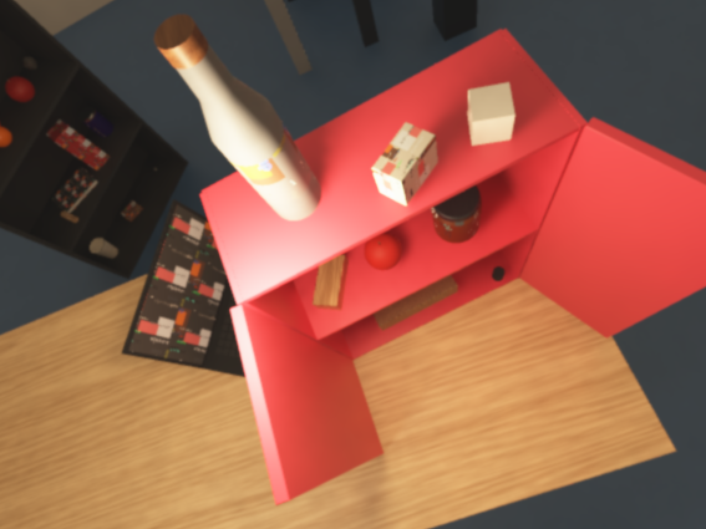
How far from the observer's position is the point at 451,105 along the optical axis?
1.602 ft

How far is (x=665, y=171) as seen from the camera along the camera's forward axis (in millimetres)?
413

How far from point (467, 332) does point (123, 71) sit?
2487mm

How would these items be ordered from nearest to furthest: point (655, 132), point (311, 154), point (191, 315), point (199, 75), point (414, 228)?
point (199, 75) < point (311, 154) < point (414, 228) < point (191, 315) < point (655, 132)

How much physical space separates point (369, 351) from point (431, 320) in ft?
0.511

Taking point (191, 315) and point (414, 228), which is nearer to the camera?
point (414, 228)

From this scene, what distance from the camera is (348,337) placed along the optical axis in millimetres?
967

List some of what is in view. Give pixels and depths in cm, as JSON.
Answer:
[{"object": "box", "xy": [406, 163], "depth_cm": 41.9}, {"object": "cube", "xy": [491, 113], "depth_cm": 42.6}, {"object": "block", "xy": [331, 284], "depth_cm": 69.9}, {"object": "bottle", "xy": [242, 122], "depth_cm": 34.3}]

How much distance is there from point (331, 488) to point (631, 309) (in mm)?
663

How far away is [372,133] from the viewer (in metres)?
0.501

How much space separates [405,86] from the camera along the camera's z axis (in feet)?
1.681

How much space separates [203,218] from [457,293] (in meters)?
0.621

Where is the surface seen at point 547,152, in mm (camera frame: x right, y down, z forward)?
(245, -140, 534)

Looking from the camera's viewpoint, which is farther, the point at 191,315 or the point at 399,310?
the point at 191,315

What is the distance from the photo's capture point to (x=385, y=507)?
84.0 cm

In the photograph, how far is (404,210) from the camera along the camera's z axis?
0.458m

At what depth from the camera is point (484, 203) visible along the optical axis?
718mm

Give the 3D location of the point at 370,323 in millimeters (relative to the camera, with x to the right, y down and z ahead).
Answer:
(41, 135, 966)
